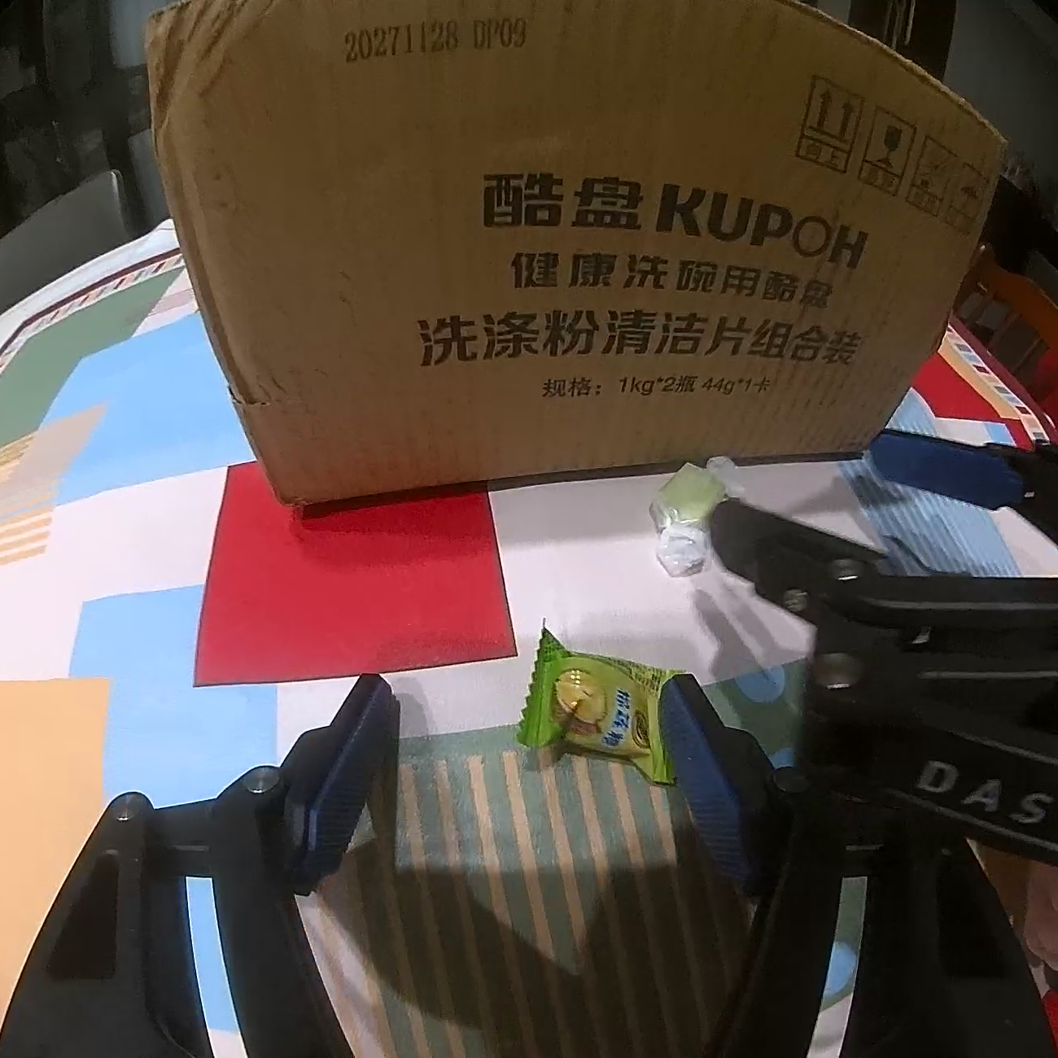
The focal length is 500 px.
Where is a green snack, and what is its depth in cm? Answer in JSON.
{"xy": [596, 703], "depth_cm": 10.8}
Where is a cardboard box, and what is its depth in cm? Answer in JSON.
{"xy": [506, 237], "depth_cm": 9.0}
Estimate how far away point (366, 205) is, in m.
0.078
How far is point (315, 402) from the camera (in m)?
0.115
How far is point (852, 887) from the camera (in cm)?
9.4
